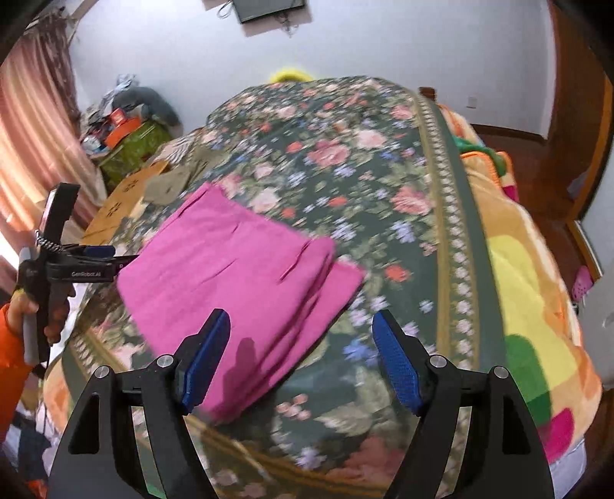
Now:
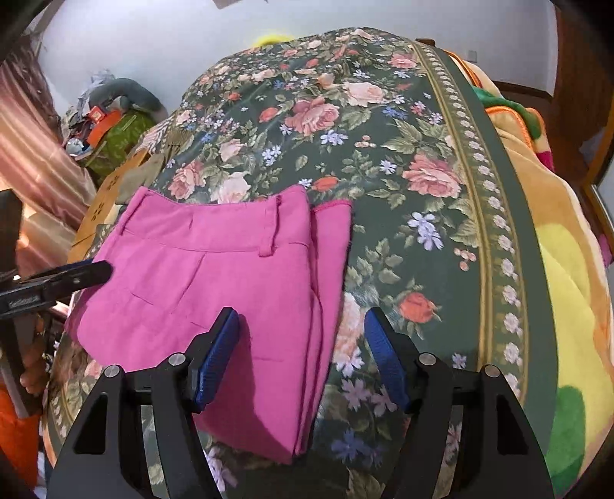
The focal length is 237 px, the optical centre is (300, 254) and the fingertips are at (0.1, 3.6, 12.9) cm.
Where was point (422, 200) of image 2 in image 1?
[402, 215]
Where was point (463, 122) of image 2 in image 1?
[440, 165]
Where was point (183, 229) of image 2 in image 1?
[226, 232]
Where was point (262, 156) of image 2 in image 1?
[289, 179]
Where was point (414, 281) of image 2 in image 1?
[394, 258]
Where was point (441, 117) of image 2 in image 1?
[424, 160]
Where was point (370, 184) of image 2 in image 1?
[368, 204]
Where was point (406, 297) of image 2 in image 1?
[388, 266]
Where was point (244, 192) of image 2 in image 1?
[274, 203]
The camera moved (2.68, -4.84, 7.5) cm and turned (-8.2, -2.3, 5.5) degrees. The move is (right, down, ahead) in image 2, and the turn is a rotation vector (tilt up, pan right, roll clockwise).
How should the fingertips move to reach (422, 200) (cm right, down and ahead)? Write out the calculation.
Same point in image 1: (402, 215)
Lens distortion: large, but it has little effect on this depth
Corrected for the turn = (402, 215) rotated by (8.2, 2.3, -5.5) degrees = (412, 167)
Parallax in y = 167 - 200 = -33 px
Pixels from centre = 167 - 254 = -87 px
Depth = (focal length * move down - pixels from centre * move ahead) / parallax = (237 * (-4.84) - (-87) * 7.5) / (-33) = (-1147.08 - (-652.5)) / (-33) = -494.58 / (-33) = 15.0 cm
Right of the camera ≈ 8.7 cm
Down from the camera ≈ -3.9 cm
Offset = (right, down, depth) - fingertips = (8.7, -3.9, 15.0) - (0.1, 3.6, 12.9) = (8.6, -7.5, 2.1) cm
Between the fingers? no
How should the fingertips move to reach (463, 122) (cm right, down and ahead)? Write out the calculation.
Same point in image 1: (440, 165)
Lens distortion: too large to triangulate
Depth by eye ≈ 17.9 cm
Right of the camera ≈ 17.5 cm
Down from the camera ≈ -14.2 cm
Offset = (right, down, depth) - fingertips = (17.5, -14.2, 17.9) - (0.1, 3.6, 12.9) = (17.4, -17.8, 5.0) cm
Between the fingers? no
